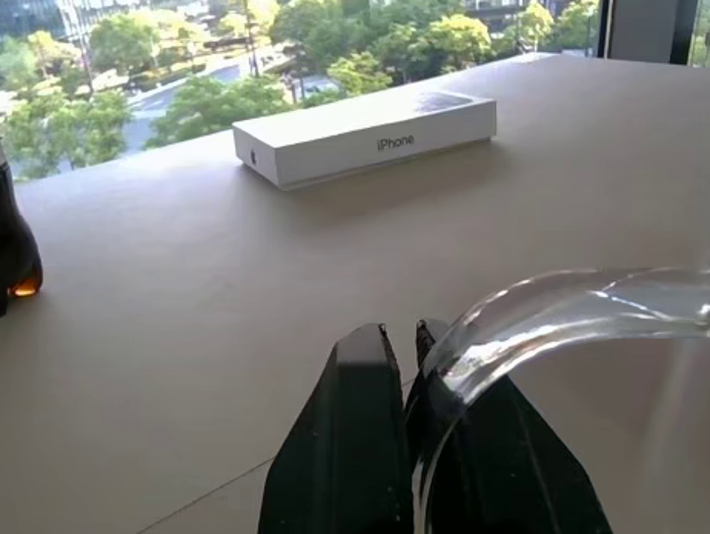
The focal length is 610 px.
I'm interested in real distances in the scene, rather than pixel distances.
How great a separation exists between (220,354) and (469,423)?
21.8cm

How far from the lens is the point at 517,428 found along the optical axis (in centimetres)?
7.0

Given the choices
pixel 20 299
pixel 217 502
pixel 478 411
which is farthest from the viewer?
pixel 20 299

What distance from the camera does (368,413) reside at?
0.070 metres

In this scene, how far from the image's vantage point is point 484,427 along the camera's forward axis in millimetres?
70

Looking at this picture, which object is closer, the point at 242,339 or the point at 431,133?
the point at 242,339

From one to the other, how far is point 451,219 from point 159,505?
255 mm

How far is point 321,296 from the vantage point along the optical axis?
31.4 centimetres

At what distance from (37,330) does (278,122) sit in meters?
0.291

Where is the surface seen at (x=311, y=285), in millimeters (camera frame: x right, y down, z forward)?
(-23, 10, 325)

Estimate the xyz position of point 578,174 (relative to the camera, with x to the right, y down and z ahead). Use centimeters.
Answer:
(16.1, -6.6, 44.7)

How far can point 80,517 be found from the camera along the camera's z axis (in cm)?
19.4

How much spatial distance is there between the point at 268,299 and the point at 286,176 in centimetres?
17.2

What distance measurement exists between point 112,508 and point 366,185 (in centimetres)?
31.6

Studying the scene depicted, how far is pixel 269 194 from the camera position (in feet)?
1.527

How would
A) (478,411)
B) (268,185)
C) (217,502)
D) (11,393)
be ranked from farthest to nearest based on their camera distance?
1. (268,185)
2. (11,393)
3. (217,502)
4. (478,411)

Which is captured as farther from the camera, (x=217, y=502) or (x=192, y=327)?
(x=192, y=327)

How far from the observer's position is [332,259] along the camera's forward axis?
1.156ft

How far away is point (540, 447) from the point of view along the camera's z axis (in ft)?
0.227

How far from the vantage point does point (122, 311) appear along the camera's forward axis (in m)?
0.324

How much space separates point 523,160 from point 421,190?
0.322ft

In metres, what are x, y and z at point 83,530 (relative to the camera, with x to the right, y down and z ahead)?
(-0.087, 0.084, 0.189)

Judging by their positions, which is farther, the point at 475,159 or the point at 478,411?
the point at 475,159
